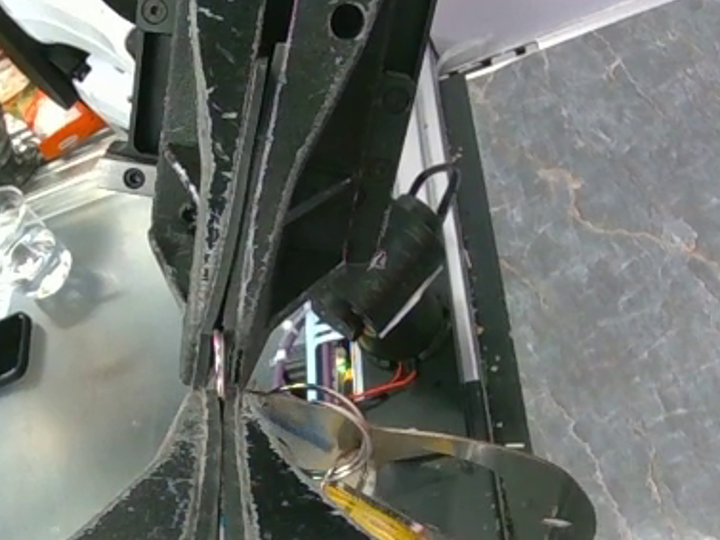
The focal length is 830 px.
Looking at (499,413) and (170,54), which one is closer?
(170,54)

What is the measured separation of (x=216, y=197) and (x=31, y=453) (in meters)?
0.625

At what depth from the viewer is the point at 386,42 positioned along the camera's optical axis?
194 millimetres

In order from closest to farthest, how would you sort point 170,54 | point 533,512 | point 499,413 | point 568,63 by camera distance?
point 170,54 < point 533,512 < point 499,413 < point 568,63

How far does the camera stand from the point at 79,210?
2.791 feet

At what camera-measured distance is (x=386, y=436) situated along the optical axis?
55.4 centimetres

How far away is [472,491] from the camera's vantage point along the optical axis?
1.759 ft

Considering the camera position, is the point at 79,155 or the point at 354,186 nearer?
the point at 354,186

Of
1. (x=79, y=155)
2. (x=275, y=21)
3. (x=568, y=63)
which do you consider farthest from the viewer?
(x=79, y=155)

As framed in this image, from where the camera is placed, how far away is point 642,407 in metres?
0.531

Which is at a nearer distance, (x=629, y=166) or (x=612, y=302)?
(x=612, y=302)

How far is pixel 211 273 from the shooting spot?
0.499ft

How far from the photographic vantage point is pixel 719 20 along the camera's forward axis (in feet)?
2.197

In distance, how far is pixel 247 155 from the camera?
161 millimetres

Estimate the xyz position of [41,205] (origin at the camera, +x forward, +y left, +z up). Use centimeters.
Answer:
(88.3, 35.7, 7.4)

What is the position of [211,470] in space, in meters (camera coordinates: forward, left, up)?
(0.102, 0.019, -0.025)

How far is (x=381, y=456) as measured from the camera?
0.557 m

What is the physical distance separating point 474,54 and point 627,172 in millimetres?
201

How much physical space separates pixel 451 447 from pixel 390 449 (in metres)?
0.043

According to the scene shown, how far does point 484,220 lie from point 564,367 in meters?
0.141

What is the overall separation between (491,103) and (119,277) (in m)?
0.371

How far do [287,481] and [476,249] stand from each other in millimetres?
551

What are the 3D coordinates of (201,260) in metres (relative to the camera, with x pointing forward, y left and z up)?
(0.154, 0.030, 0.002)
